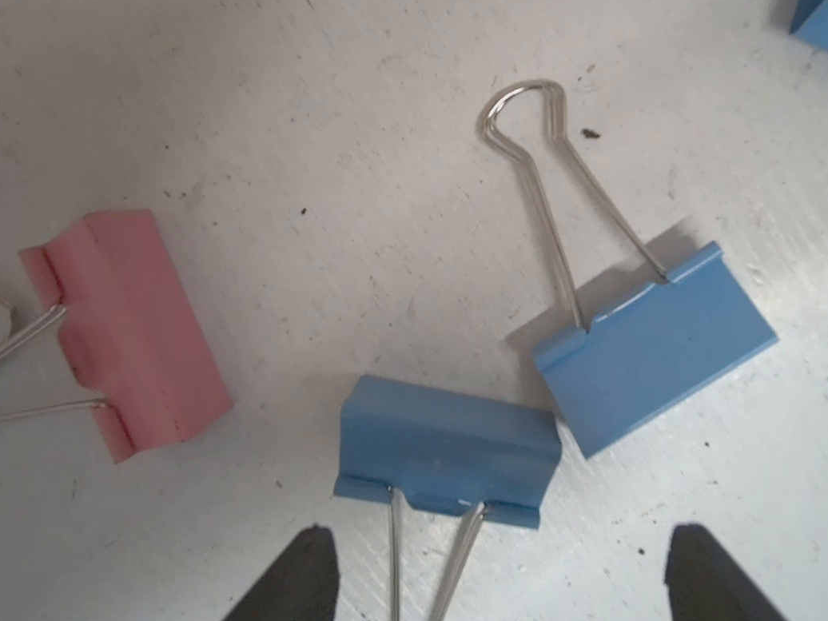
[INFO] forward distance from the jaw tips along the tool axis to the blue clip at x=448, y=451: 2.7 cm
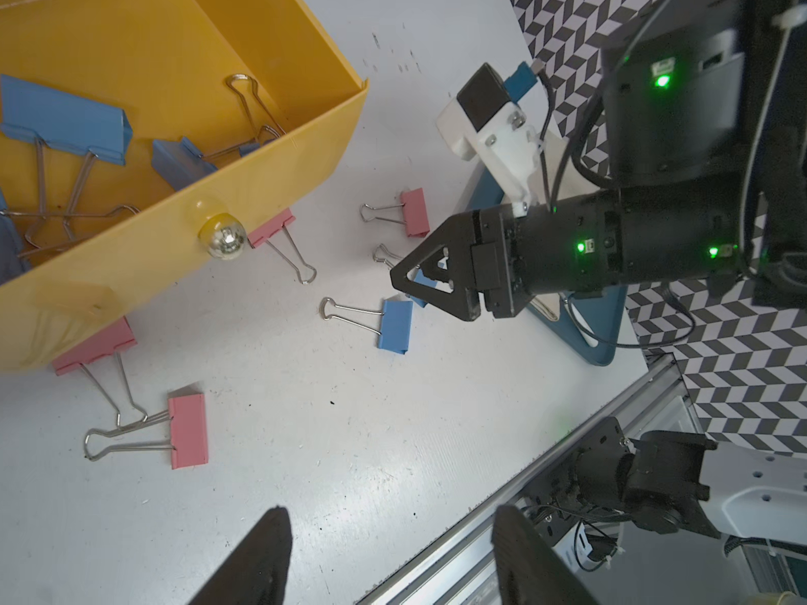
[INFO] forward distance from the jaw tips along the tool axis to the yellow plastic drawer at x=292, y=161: 14.3 cm
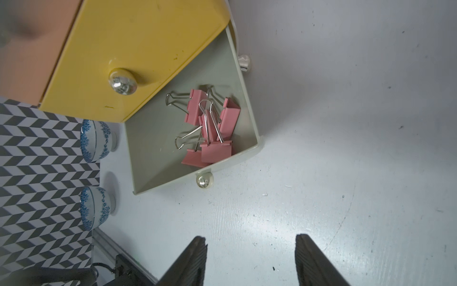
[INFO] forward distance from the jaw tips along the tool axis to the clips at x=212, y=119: 15.8 cm
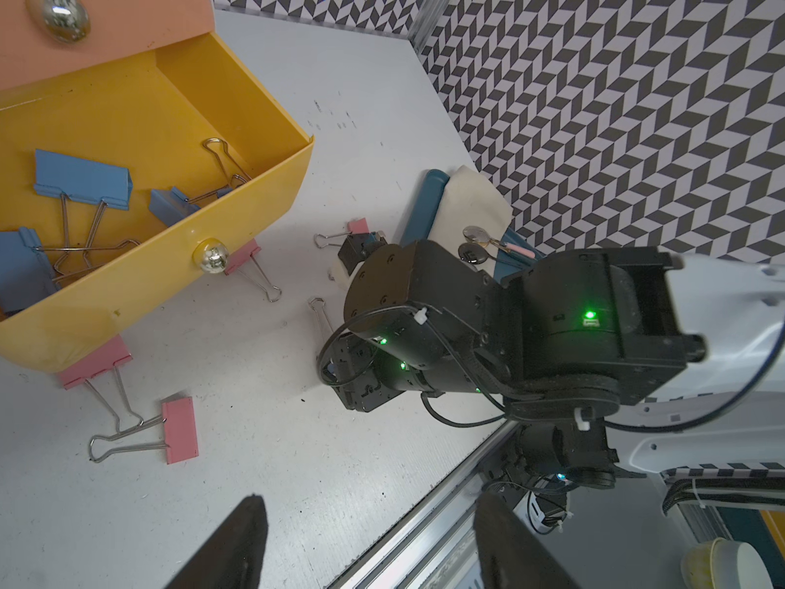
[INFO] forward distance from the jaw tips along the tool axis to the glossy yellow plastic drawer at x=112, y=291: 10.5 cm
